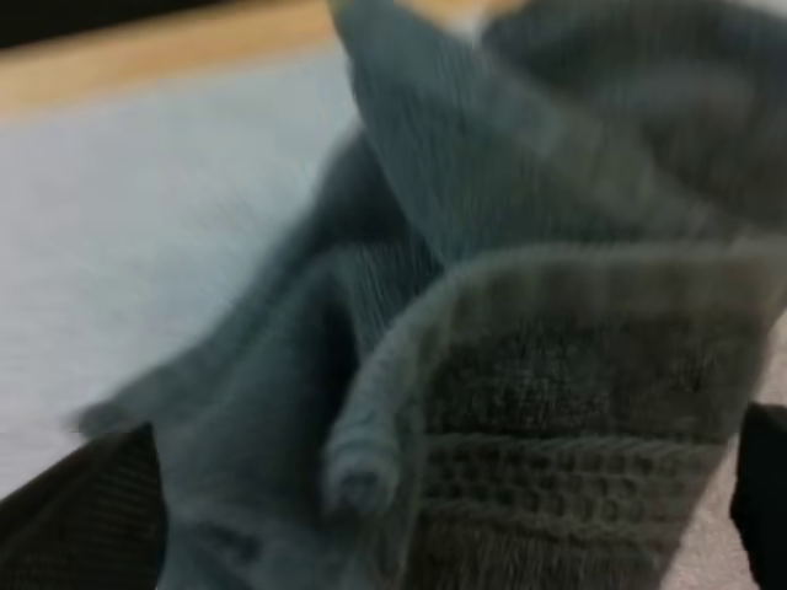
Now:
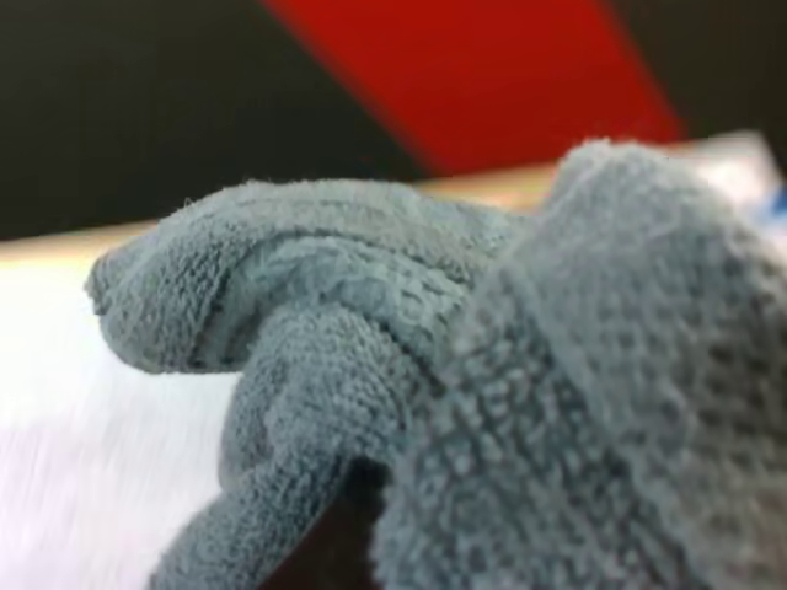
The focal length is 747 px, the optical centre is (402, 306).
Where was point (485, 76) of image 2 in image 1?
out of view
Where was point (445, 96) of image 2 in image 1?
out of view
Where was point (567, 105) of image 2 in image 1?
out of view
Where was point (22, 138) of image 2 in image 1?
out of view
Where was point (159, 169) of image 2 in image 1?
out of view
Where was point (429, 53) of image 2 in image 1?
out of view
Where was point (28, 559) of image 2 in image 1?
out of view
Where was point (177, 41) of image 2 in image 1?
out of view
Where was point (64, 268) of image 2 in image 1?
out of view
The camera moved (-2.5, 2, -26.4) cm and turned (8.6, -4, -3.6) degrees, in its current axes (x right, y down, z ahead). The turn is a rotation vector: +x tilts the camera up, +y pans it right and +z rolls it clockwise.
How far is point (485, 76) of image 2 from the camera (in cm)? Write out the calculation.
In image 1: out of view, so can't triangulate
Estimated depth ~ 81.9 cm
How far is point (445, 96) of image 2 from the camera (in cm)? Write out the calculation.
In image 1: out of view, so can't triangulate
Estimated depth ~ 82.2 cm
